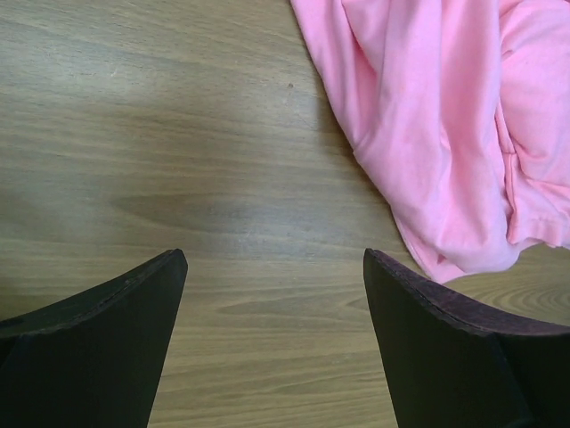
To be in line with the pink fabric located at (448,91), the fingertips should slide 11.0 centimeters right.
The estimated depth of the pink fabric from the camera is 22.2 centimeters.
